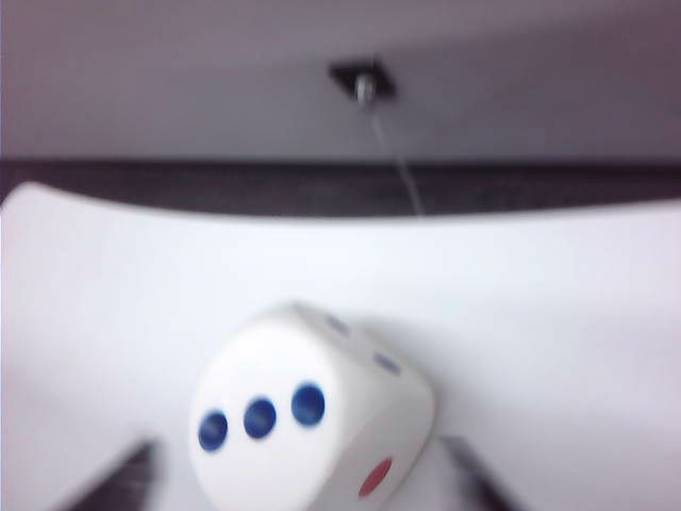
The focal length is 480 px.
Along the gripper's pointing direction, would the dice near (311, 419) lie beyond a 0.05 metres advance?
Yes.
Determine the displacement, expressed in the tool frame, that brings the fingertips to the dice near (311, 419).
0.006 metres to the left; 0.072 metres down; 0.064 metres forward.
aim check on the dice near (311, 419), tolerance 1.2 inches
No.
